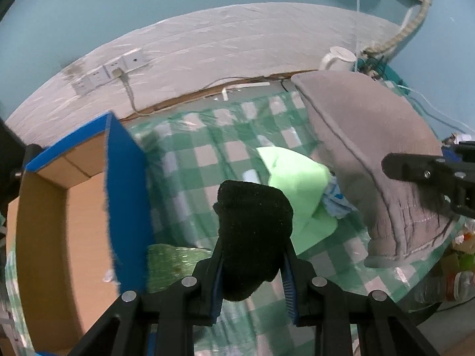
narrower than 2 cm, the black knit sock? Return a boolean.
false
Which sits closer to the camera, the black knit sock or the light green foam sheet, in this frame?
black knit sock
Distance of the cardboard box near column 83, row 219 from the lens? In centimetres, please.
25.9
